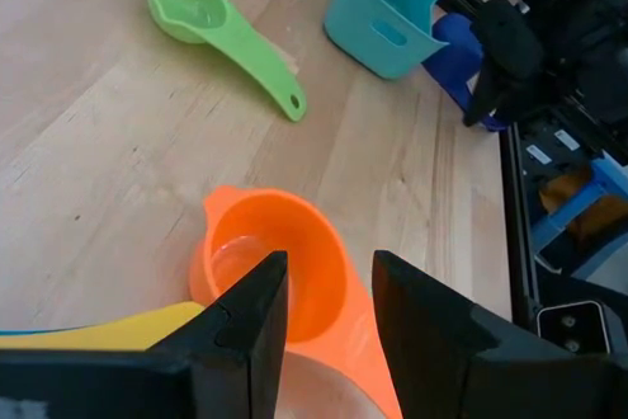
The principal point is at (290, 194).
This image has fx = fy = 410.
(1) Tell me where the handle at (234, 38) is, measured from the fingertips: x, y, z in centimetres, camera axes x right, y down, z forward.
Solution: (-4.6, -11.9, 15.4)
